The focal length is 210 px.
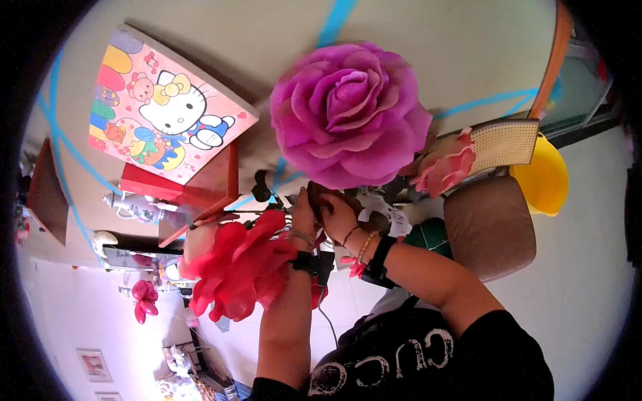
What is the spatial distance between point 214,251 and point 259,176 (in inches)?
15.73

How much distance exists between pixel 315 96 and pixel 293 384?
1.252ft

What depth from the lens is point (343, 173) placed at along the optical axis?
247 millimetres

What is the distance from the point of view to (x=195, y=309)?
0.202 meters

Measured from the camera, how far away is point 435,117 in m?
0.432

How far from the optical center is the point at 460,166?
33.2cm

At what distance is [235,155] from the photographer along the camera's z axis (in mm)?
328

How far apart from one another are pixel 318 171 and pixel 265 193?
0.352 meters

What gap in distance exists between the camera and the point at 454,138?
0.368 meters

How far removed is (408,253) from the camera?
0.994 feet

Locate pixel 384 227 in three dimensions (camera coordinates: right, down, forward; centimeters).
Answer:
(15.1, 3.4, 53.1)

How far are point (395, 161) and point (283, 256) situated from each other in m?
0.186

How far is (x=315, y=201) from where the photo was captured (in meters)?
0.448

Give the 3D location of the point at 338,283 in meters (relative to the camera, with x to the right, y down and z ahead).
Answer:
(0.078, 0.490, 1.423)

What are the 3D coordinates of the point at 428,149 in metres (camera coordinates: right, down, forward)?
(0.230, -0.148, 0.412)

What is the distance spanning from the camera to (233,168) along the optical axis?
32.3cm
